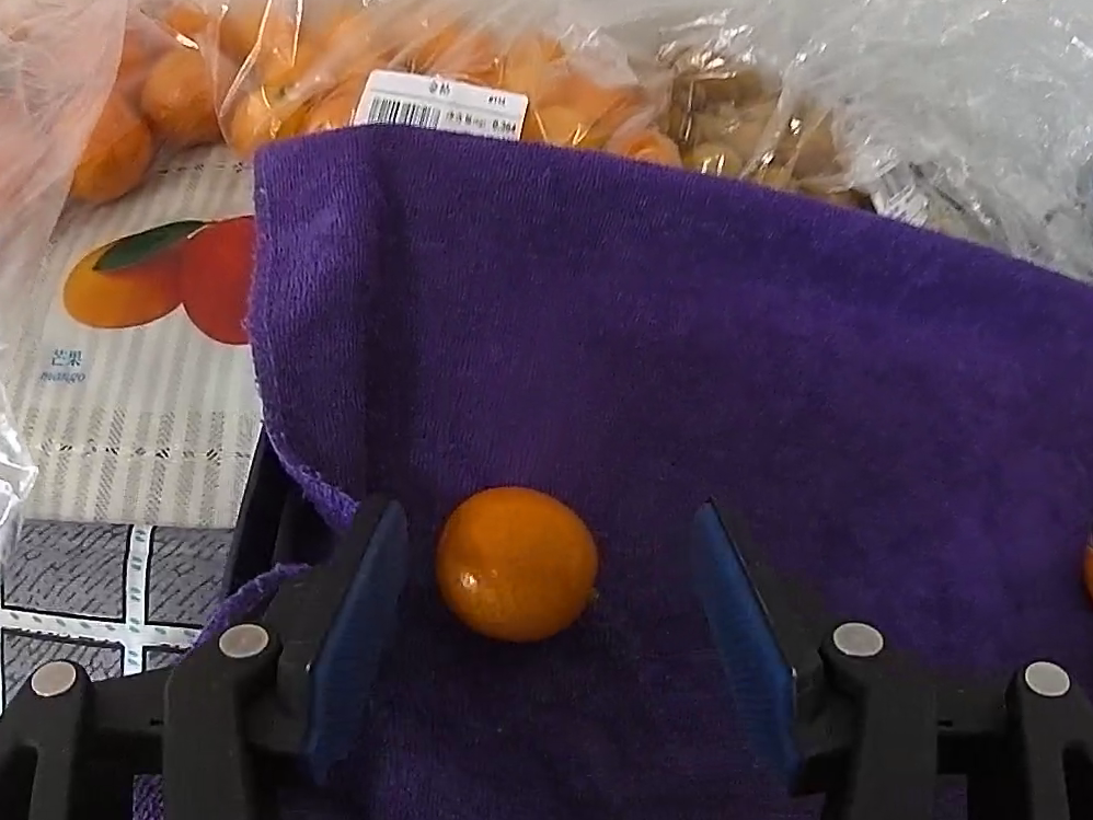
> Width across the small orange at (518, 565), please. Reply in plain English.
Just about 3.4 cm.
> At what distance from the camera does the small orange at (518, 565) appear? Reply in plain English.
It's roughly 12.7 cm from the lens.
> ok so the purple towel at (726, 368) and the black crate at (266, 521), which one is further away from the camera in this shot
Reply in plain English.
Probably the purple towel.
